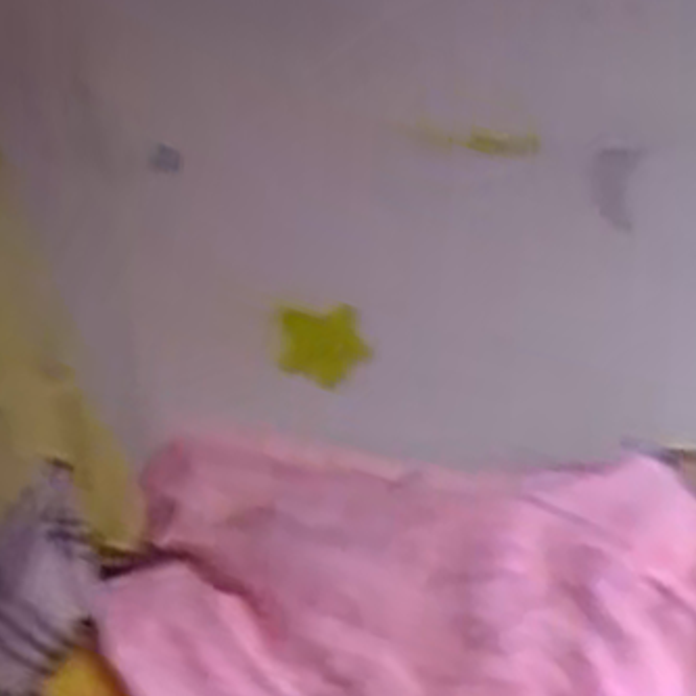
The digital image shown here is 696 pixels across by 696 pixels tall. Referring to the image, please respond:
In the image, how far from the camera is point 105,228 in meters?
1.411

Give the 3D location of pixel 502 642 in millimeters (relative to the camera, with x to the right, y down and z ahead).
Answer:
(120, 229, 1288)

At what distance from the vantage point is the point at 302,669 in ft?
4.357

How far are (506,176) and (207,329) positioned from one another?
28.6cm

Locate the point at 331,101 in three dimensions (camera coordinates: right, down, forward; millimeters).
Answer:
(-14, -218, 1516)

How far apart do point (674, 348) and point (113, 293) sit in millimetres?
553

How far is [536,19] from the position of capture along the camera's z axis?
4.122 ft

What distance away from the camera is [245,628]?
136.6 centimetres

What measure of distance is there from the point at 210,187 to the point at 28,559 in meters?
0.576

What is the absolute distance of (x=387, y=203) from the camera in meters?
1.584

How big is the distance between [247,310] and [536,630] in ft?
1.185

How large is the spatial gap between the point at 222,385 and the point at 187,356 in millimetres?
39

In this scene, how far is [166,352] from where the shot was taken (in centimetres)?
144.7

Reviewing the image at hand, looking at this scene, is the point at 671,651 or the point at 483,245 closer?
the point at 671,651

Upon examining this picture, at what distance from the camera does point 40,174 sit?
1379mm

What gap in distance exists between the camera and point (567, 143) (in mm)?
1403

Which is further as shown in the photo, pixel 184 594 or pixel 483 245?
pixel 483 245

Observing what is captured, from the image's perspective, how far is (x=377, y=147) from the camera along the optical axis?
5.001ft

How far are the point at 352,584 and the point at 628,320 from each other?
1.428 ft

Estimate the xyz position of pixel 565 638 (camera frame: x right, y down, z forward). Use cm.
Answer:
(17.4, 23.2, 131.9)
